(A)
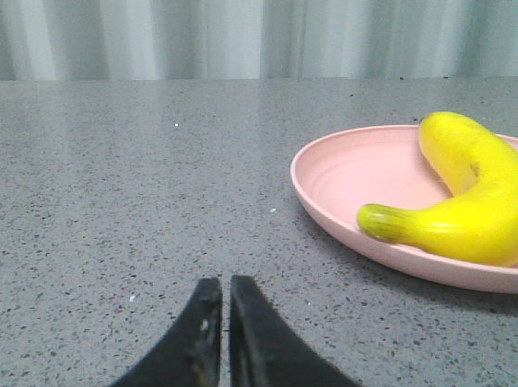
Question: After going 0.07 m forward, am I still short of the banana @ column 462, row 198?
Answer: Yes

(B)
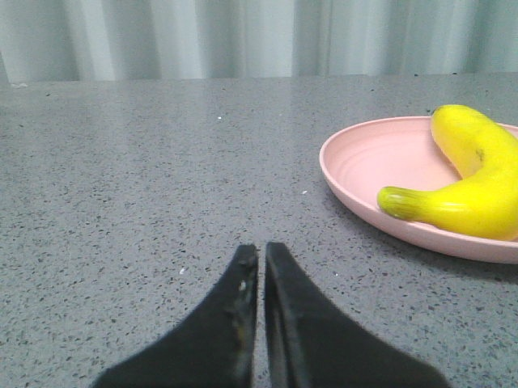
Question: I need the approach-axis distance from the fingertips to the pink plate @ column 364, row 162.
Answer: Approx. 0.218 m

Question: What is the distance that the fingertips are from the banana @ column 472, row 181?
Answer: Approx. 0.165 m

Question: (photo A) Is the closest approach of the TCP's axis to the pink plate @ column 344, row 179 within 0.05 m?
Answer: No

